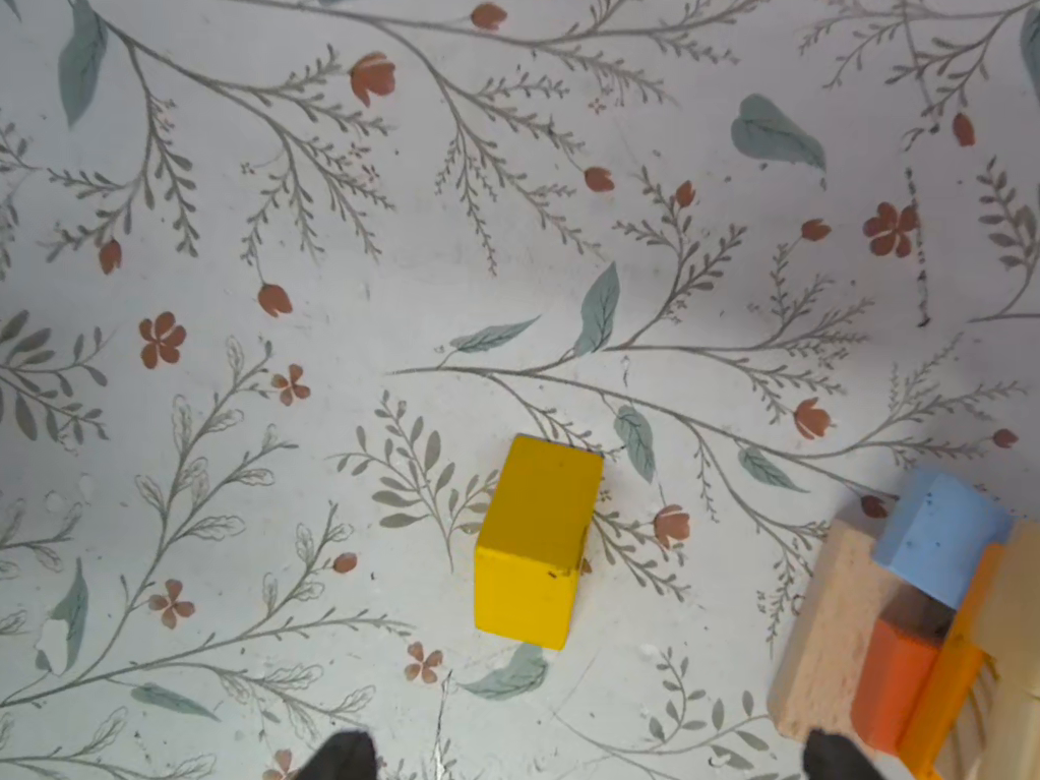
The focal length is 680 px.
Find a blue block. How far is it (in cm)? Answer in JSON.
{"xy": [946, 522], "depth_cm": 18.1}
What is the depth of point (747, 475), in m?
0.213
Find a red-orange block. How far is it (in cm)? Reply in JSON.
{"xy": [899, 662], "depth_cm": 18.0}
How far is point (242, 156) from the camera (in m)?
0.224
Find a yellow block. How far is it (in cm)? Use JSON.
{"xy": [527, 543], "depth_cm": 18.8}
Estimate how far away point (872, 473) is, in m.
0.211
